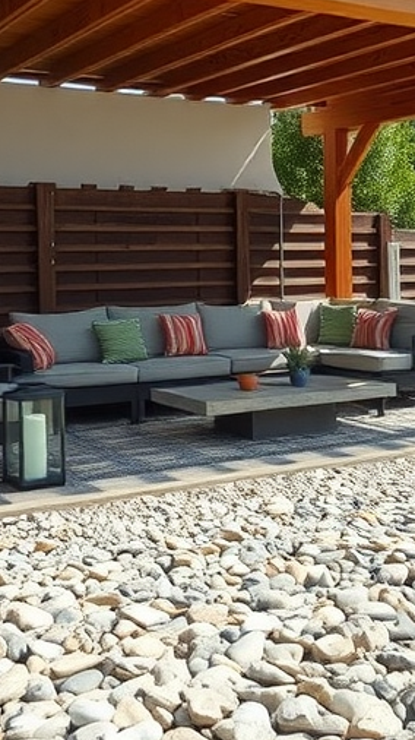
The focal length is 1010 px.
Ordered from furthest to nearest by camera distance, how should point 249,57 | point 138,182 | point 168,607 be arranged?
1. point 138,182
2. point 249,57
3. point 168,607

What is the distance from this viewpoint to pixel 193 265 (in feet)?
32.5

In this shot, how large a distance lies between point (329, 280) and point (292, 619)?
7.33m

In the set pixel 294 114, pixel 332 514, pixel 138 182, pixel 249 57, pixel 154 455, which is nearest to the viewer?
pixel 332 514

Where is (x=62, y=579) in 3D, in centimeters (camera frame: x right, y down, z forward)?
(-56, 80, 405)

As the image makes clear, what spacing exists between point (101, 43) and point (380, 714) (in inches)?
250

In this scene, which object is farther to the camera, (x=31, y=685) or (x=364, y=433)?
(x=364, y=433)

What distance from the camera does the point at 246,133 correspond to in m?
10.6

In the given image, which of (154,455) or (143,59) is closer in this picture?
(154,455)

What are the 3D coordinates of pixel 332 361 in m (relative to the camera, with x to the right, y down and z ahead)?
(1.04, -0.07, 8.42)

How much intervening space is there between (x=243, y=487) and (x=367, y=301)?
4202mm

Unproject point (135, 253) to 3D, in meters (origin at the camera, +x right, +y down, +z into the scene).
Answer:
(-0.68, -1.10, 9.53)

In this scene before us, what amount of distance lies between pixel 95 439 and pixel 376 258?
16.4ft

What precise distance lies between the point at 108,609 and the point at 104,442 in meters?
3.41

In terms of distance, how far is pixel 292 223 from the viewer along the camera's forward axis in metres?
10.6

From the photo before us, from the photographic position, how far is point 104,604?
3765 mm

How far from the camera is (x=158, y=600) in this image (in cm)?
375

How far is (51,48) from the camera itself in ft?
24.5

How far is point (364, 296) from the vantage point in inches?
436

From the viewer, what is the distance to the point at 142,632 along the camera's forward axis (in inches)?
137

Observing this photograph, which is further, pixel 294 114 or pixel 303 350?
pixel 294 114

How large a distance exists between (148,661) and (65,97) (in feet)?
24.1

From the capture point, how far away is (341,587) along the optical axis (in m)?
3.87
